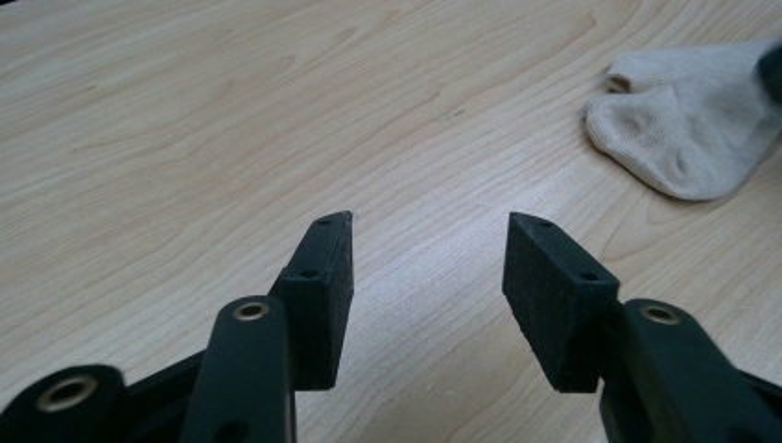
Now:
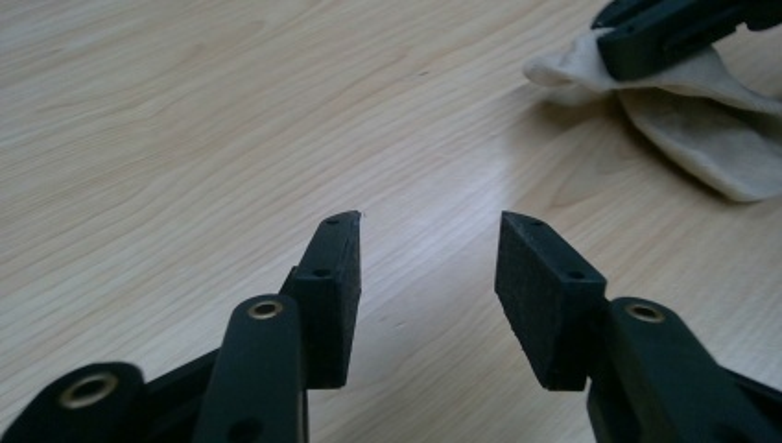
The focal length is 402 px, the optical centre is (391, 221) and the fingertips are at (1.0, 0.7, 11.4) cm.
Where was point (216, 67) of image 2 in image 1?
[248, 105]
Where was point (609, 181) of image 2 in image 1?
[661, 232]
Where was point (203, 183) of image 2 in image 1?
[237, 230]
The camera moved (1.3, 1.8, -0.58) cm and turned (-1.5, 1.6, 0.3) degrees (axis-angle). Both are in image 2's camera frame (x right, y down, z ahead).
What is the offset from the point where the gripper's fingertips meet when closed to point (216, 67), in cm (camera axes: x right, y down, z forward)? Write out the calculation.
Match in image 1: (248, 105)
Lens distortion: small
Without the rotation = (248, 105) rotated by (1.5, -1.6, -0.3) degrees = (233, 93)
Parallax in y = 93 - 67 = 26 px
Pixels from centre = 93 - 221 = -128 px
Depth = (focal length × move down - pixels from centre × move ahead) / parallax = (402 × 1.8 - (-128) × (-0.58)) / 26 = (723.6 - 74.24) / 26 = 649.36 / 26 = 25.0 cm
Right of the camera ≈ -11.0 cm
Down from the camera ≈ -9.7 cm
From the fingertips = (right, down, depth) - fingertips = (-11.0, -9.7, 25.0) - (1.0, 0.7, 11.4) = (-12.0, -10.4, 13.6) cm
Would the fingertips close on that exact spot? no
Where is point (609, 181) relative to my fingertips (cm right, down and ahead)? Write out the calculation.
Match in image 1: (661, 232)
Lens distortion: small
Without the rotation = (661, 232) rotated by (1.5, -1.6, -0.3) degrees = (645, 220)
Parallax in y = 220 - 181 = 39 px
Pixels from centre = 220 - 221 = -1 px
Depth = (focal length × move down - pixels from centre × move ahead) / parallax = (402 × 1.8 - (-1) × (-0.58)) / 39 = (723.6 - 0.58) / 39 = 723.02 / 39 = 18.5 cm
Right of the camera = (x - centre x) × depth / focal length = (609 - 391) × 18.5 / 402 = 10.0 cm
Down from the camera = (y - centre y) × depth / focal length = (181 - 221) × 18.5 / 402 = -1.8 cm
From the fingertips = (right, down, depth) - fingertips = (10.0, -1.8, 18.5) - (1.0, 0.7, 11.4) = (9.0, -2.5, 7.1) cm
Would the fingertips close on that exact spot? no
